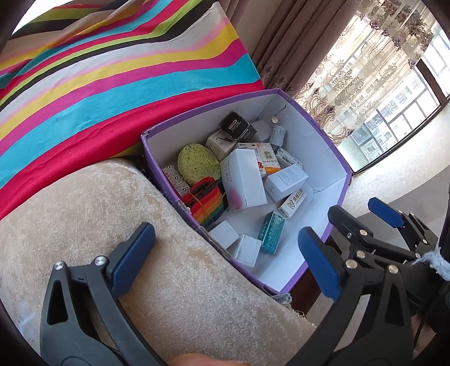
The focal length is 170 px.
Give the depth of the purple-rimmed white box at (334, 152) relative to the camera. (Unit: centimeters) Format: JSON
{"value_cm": 31.1}

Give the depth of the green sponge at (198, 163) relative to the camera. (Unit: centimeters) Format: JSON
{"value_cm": 27.1}

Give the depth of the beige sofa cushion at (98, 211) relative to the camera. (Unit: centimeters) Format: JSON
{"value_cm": 8.7}

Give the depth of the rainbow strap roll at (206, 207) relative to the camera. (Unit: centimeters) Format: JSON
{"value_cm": 23.1}

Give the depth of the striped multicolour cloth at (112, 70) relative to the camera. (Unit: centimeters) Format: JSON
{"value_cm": 21.1}

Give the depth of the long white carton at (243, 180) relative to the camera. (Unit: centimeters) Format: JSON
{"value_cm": 24.1}

